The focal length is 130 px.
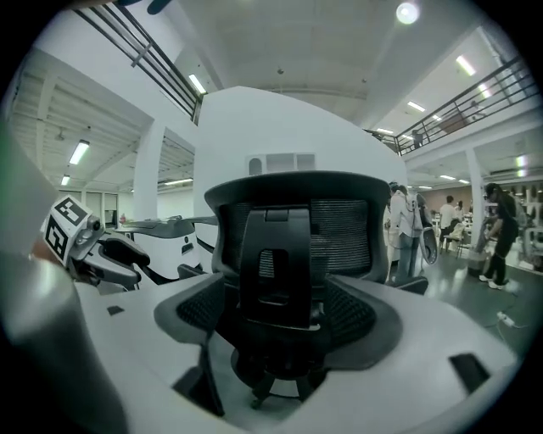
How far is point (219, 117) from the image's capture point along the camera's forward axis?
191.7 cm

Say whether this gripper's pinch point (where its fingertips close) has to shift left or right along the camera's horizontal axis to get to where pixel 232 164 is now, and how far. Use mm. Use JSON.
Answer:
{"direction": "left", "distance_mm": 622}

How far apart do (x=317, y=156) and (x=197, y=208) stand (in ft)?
7.061

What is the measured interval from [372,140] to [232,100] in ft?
8.916

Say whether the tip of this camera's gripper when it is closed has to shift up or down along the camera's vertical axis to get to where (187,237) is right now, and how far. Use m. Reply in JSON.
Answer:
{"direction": "down", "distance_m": 0.132}

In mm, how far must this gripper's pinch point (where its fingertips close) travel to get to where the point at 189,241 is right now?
1079

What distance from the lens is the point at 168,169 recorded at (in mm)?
3319

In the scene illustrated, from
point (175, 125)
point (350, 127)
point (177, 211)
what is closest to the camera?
point (175, 125)

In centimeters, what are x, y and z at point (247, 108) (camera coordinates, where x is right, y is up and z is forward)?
(-43.4, 187.1, 183.3)

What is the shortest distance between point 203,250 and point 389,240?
2574mm

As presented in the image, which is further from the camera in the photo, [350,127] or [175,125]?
[350,127]

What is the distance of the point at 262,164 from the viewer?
5.563 ft

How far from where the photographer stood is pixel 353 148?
1793 millimetres

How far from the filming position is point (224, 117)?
1.898 metres

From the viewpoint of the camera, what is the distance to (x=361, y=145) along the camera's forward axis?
70.83 inches

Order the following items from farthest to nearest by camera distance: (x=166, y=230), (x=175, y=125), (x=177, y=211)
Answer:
(x=177, y=211), (x=175, y=125), (x=166, y=230)

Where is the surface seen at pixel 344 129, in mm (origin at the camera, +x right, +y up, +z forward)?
(1242, 1481, 1794)

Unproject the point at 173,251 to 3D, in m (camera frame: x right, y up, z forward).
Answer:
(-0.689, -0.256, 0.745)

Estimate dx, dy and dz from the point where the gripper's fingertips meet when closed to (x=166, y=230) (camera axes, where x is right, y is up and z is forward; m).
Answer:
(-0.722, -0.054, 0.628)

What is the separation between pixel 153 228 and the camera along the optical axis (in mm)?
672

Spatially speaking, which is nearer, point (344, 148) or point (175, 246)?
point (175, 246)

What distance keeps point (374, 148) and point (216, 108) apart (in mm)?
3058

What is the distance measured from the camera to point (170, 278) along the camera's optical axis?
681 mm

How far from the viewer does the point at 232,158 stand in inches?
74.03

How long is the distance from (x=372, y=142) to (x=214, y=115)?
3.001m

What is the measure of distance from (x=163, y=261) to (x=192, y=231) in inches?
14.65

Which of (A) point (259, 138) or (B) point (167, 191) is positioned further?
(B) point (167, 191)
